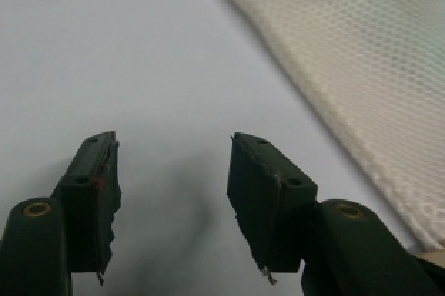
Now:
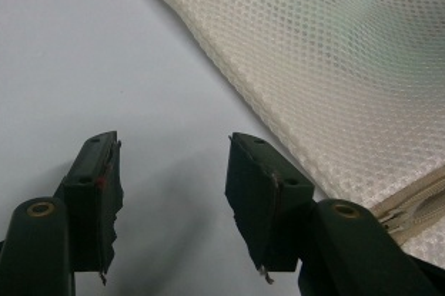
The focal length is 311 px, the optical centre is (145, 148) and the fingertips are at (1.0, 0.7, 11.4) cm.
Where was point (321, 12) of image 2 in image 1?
[408, 26]
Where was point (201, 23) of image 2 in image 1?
[277, 30]
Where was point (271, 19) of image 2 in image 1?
[351, 30]
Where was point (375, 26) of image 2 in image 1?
out of view
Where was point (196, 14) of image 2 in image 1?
[271, 21]
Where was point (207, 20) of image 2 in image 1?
[283, 27]
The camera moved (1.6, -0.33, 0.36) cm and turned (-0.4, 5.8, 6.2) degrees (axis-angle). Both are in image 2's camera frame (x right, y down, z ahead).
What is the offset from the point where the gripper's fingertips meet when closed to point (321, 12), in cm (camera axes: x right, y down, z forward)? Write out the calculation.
In image 1: (408, 26)
Lens distortion: small
With the camera's turn undone = (408, 26) rotated by (0.4, -5.8, -6.2) degrees = (345, 8)
Parallax in x = 345 − 321 = 24 px
Pixels from centre = 345 − 145 = 200 px
Depth = (focal length × move right − pixels from centre × move ahead) / parallax = (311 × 1.6 − 200 × 0.36) / 24 = (497.6 − 72) / 24 = 425.6 / 24 = 17.7 cm
Right of the camera ≈ 10.1 cm
Down from the camera ≈ -7.9 cm
From the fingertips = (right, down, depth) − fingertips = (10.1, -7.9, 17.7) − (1.0, 0.7, 11.4) = (9.1, -8.6, 6.3) cm
Between the fingers? no
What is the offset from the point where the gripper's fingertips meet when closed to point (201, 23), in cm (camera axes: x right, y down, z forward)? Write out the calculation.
In image 1: (277, 30)
Lens distortion: small
With the camera's turn undone = (277, 30) rotated by (0.4, -5.8, -6.2) degrees = (229, 20)
Parallax in x = 229 − 201 = 28 px
Pixels from centre = 229 − 145 = 84 px
Depth = (focal length × move right − pixels from centre × move ahead) / parallax = (311 × 1.6 − 84 × 0.36) / 28 = (497.6 − 30.24) / 28 = 467.36 / 28 = 16.7 cm
Right of the camera = (x − centre x) × depth / focal length = (201 − 145) × 16.7 / 311 = 3.0 cm
Down from the camera = (y − centre y) × depth / focal length = (23 − 148) × 16.7 / 311 = -6.7 cm
From the fingertips = (right, down, depth) − fingertips = (3.0, -6.7, 16.7) − (1.0, 0.7, 11.4) = (2.0, -7.4, 5.3) cm
Between the fingers? no
